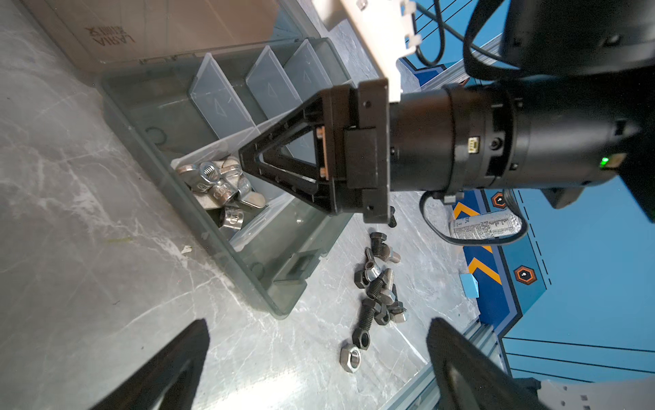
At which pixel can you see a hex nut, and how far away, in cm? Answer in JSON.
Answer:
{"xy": [351, 359], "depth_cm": 27.1}

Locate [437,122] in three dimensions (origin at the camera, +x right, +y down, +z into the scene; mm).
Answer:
(62, -38, 119)

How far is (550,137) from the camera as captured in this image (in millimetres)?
107

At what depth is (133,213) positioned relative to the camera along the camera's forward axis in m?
0.171

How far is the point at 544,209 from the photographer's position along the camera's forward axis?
598 mm

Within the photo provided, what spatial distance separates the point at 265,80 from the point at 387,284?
0.972 feet

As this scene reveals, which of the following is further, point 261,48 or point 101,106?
point 261,48

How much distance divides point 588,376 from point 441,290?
1.319 ft

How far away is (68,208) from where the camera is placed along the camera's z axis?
0.149 m

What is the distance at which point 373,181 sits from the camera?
0.362 feet

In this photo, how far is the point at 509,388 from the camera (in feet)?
0.199

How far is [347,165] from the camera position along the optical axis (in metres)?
0.112

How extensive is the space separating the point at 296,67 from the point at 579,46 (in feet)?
0.903

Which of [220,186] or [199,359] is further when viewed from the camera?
[220,186]

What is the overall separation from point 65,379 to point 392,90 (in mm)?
237

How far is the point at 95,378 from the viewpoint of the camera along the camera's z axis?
0.455 feet

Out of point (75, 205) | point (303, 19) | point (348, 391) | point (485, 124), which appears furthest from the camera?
point (303, 19)

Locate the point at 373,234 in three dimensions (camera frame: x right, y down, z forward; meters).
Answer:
(0.085, 0.048, 0.359)
